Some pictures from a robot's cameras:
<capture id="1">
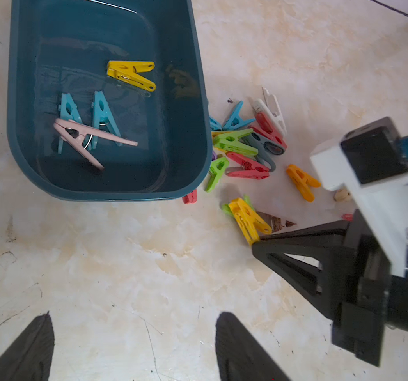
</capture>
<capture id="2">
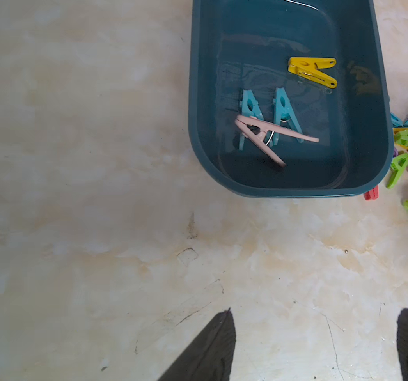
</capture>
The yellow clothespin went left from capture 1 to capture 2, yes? No
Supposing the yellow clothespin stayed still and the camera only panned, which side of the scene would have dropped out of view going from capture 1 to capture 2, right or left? Right
